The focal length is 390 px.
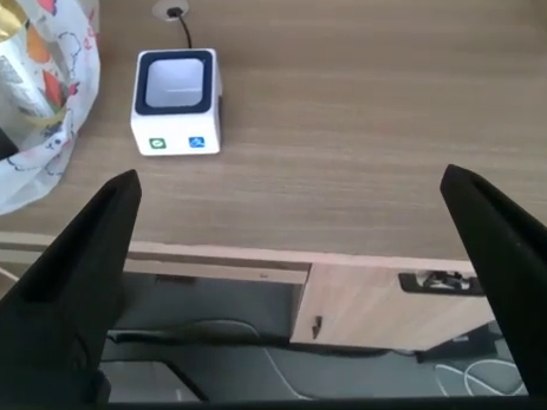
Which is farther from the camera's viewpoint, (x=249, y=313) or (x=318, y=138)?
(x=249, y=313)

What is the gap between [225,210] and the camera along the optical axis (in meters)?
0.427

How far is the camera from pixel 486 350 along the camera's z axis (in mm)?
1053

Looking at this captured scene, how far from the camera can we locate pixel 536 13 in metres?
0.601

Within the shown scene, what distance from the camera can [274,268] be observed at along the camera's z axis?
49.5cm

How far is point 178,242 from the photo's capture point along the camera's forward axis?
15.99 inches

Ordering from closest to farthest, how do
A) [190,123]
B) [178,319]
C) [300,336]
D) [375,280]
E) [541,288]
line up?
[541,288] < [190,123] < [375,280] < [300,336] < [178,319]

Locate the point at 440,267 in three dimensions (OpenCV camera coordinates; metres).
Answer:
(0.178, 0.067, 0.419)

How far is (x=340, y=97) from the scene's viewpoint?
51.6 centimetres

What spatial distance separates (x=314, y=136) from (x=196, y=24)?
0.914 feet

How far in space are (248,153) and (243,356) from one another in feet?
2.405

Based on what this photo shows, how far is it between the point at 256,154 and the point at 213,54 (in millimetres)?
128

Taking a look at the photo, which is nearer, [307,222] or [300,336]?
[307,222]

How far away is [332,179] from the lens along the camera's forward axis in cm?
45.1

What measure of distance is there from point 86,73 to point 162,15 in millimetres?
199

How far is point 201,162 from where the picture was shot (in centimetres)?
45.8

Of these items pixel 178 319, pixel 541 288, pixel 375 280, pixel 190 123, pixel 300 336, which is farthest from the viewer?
pixel 178 319

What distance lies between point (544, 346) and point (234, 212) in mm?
360

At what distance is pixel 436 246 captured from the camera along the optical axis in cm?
41.6

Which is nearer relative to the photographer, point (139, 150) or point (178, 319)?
point (139, 150)

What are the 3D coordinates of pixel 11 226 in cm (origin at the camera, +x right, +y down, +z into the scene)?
(-28.7, 2.3, 41.0)

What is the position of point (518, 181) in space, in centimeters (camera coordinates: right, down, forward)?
(28.5, -2.8, 45.9)

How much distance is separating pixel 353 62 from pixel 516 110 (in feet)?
0.731
